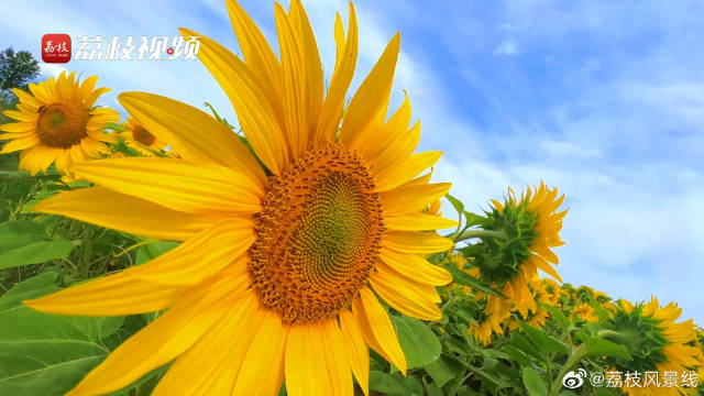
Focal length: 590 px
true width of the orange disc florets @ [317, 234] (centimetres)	9.0
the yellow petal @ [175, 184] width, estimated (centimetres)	2.9
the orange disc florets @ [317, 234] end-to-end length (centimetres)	13.0
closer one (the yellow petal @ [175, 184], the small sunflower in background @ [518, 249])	yellow petal
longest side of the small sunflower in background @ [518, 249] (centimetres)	20.3
